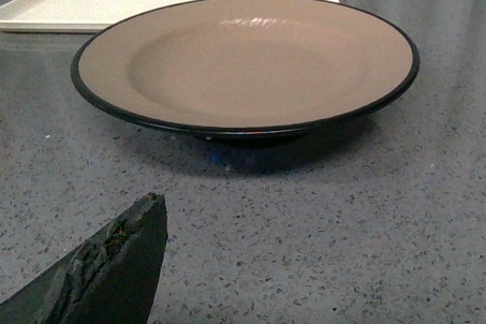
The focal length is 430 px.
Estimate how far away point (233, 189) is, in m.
0.230
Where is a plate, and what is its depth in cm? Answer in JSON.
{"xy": [247, 63], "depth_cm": 32.5}
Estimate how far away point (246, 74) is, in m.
0.312
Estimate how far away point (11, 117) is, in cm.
29.5
